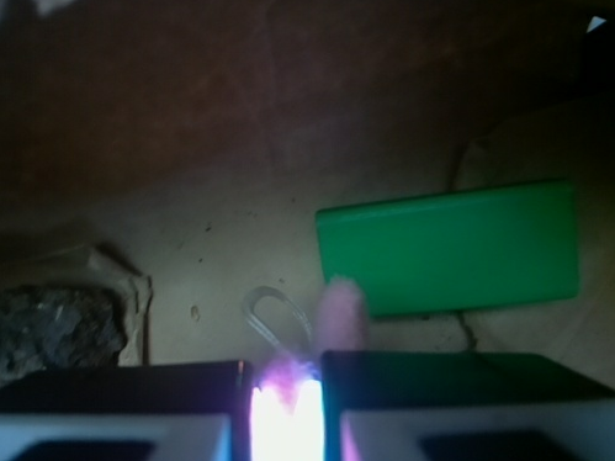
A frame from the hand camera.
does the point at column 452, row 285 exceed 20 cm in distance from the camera no
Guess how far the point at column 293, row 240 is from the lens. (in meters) about 0.124 m
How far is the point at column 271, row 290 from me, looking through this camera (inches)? about 4.8 in
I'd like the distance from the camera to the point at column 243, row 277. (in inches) about 4.9 in
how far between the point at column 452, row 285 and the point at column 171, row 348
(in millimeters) about 83 mm
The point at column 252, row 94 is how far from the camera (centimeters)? about 11.9 cm
